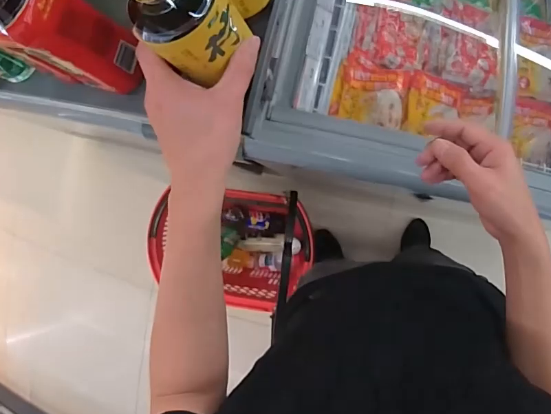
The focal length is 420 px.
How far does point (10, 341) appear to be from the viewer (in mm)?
1728

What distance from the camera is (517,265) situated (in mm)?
348

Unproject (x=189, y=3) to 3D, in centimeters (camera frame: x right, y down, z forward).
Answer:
(-6.0, -13.8, 26.2)

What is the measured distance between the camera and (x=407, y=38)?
3.442 feet

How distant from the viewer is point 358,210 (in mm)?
1401

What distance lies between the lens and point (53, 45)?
27.1cm

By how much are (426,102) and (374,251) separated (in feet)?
1.98

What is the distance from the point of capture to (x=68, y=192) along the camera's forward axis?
179.9cm

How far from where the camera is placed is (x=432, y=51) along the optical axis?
1050 mm

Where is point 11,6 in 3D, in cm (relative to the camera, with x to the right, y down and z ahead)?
(-17.9, -12.8, 21.9)

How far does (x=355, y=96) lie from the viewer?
1.01 m

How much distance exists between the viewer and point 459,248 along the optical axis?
137.9 centimetres

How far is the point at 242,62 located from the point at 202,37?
5.3 centimetres

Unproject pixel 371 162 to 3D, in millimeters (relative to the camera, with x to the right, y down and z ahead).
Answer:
(159, -73, 686)
